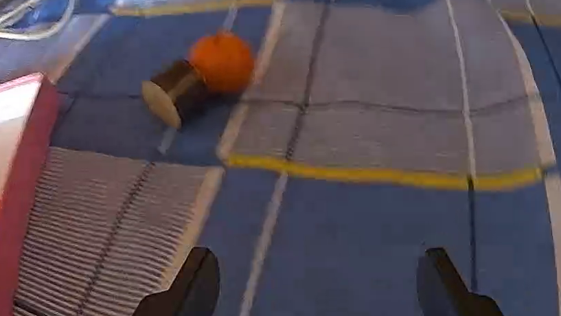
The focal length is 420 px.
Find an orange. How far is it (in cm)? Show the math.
Pixel: (222, 62)
Edge pixels: (205, 36), (244, 88)
Apparent size = sqrt((244 - 205)^2 + (88 - 36)^2) = 65 px
True size ≈ 4.1 cm
Distance from the camera = focal length * true size / apparent size = 420 * 4.1 / 65 = 26.5 cm
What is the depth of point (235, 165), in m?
0.223
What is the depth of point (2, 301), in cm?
15.6
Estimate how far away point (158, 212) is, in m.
0.204
